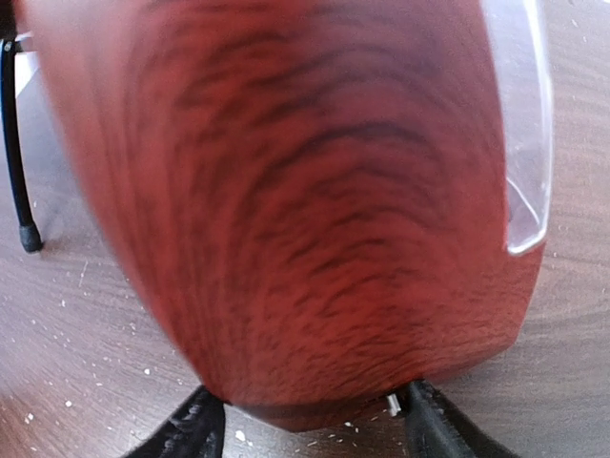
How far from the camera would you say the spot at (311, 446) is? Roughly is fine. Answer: 5 inches.
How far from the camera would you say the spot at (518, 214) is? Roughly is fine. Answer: 6 inches.
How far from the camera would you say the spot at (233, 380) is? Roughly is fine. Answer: 3 inches.
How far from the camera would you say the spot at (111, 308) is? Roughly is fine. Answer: 7 inches.
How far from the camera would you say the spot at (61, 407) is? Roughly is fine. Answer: 6 inches.
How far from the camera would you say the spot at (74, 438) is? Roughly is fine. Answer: 5 inches.
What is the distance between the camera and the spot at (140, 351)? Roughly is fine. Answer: 6 inches.
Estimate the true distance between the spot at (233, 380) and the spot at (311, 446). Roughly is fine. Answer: 3 inches.
